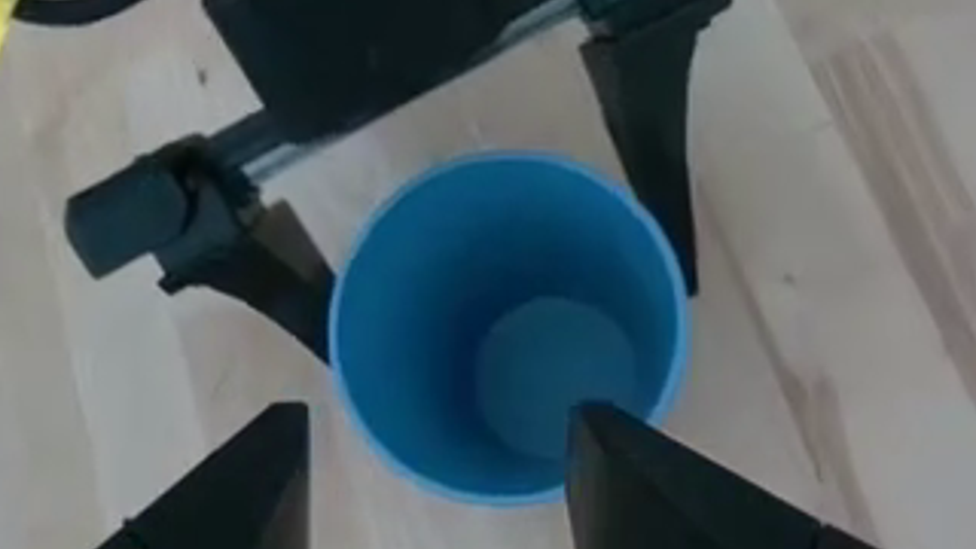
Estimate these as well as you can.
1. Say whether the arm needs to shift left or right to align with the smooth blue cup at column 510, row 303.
right
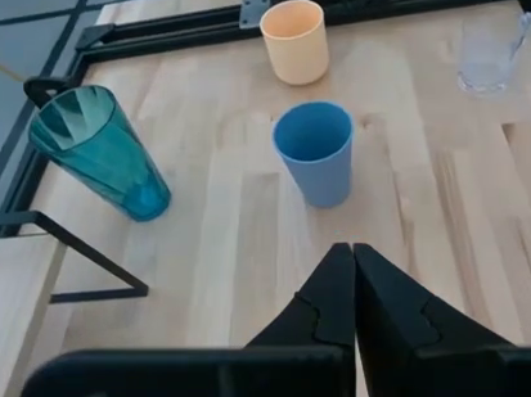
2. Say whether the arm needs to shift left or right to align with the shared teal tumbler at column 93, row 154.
left
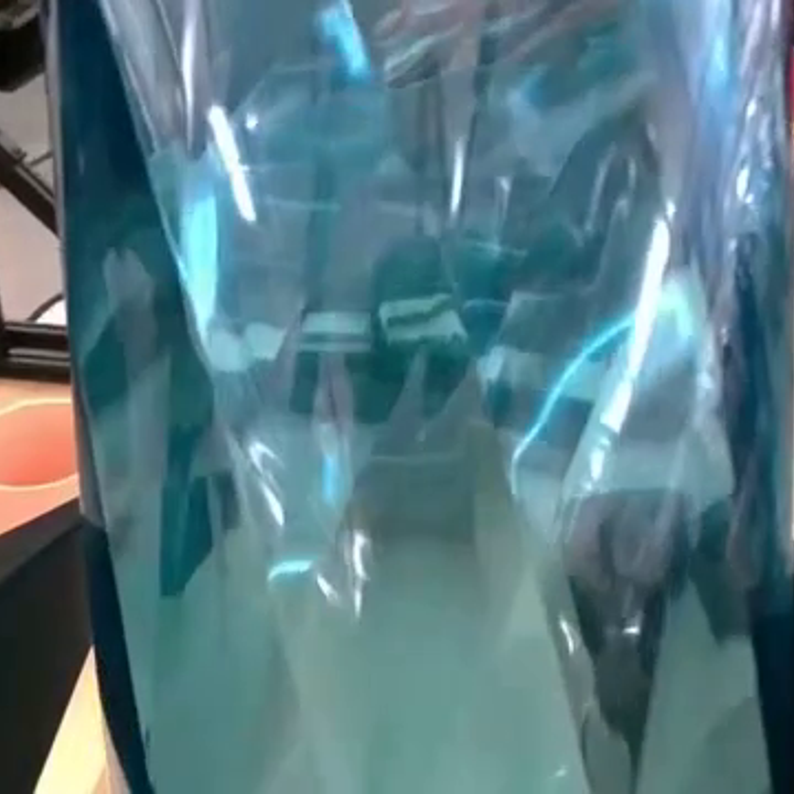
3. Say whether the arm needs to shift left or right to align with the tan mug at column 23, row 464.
left
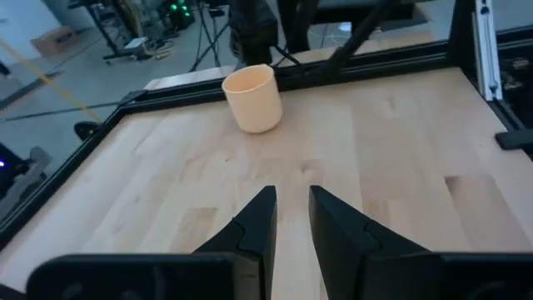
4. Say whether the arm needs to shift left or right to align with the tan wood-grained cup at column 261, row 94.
left
